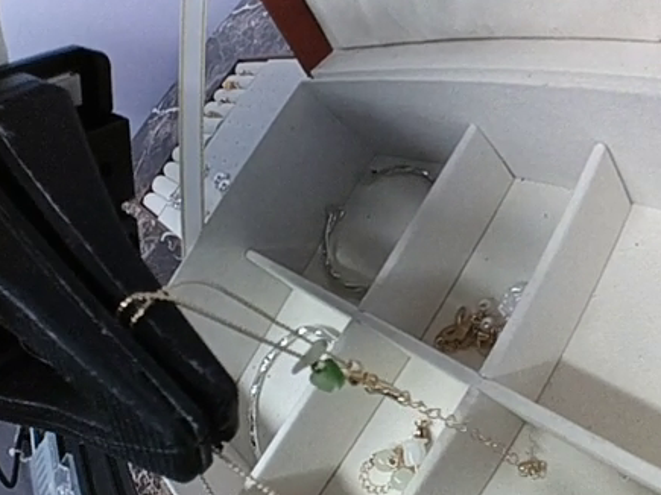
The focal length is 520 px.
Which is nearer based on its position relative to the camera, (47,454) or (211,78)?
(47,454)

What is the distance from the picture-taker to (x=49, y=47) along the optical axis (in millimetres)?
570

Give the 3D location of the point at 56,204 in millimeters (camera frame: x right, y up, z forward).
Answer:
(-45, 8, 78)

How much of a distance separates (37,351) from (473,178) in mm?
155

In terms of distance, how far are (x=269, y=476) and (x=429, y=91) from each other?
0.482ft

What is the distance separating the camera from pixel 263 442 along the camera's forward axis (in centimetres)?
21.7

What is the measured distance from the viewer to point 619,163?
145mm

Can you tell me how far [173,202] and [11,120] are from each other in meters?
0.28

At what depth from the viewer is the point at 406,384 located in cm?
18.4

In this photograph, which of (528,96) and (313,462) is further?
(313,462)

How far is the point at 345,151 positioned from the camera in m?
0.25

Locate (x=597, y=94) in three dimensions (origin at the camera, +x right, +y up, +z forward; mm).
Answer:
(73, 43, 126)

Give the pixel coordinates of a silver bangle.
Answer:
(357,217)

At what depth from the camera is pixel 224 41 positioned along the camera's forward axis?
57.1 cm

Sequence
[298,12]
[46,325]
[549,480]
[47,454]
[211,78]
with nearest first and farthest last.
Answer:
[46,325]
[549,480]
[298,12]
[47,454]
[211,78]

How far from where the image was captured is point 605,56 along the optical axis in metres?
0.13

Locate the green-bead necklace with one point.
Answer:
(325, 372)

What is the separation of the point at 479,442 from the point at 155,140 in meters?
0.50

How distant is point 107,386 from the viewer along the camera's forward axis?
67mm
